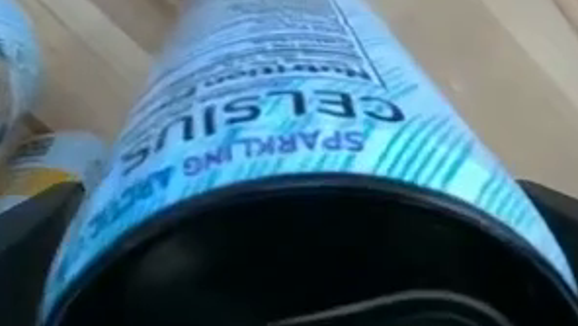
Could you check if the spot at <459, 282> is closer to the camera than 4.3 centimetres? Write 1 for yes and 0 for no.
0

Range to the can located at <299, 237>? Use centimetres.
6.0 centimetres

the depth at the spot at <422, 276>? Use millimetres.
63 millimetres

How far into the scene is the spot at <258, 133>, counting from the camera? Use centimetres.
6.2 centimetres

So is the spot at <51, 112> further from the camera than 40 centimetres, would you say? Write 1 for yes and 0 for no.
0

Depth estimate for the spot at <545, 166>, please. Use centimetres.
23.1 centimetres

